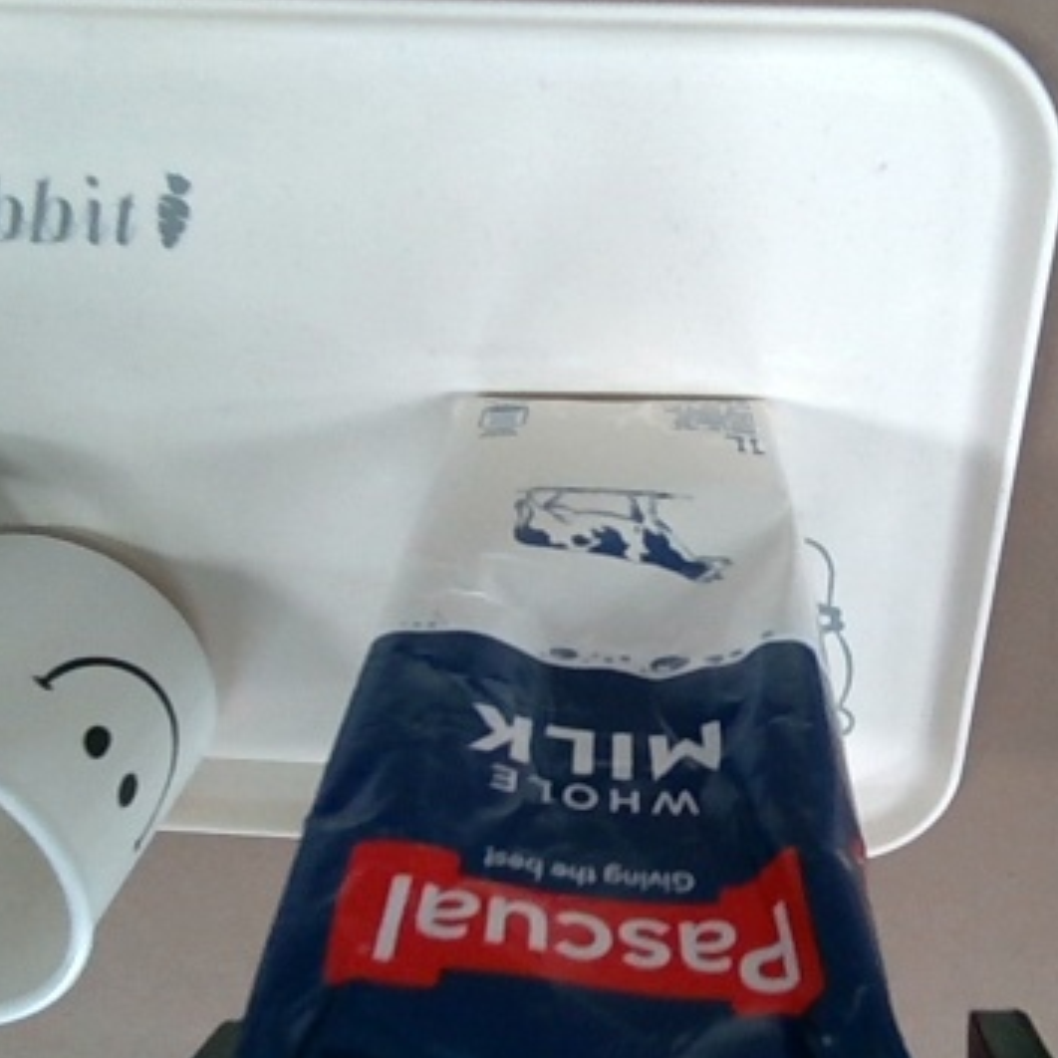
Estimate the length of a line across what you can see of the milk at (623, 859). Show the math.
Physical size ≈ 7.0 cm
Edges: (294, 859), (865, 859)
Size in the image = 865 - 294 = 571 px
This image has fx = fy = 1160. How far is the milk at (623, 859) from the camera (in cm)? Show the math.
Depth = focal length · physical size / size in the image = 1160 · 7.0 / 571 = 14.2 cm
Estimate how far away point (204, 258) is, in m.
0.264
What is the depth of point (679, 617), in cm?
18.9
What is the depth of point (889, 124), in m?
0.243
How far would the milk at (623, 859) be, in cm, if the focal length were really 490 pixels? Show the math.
Depth = focal length · physical size / size in the image = 490 · 7.0 / 571 = 6.0 cm
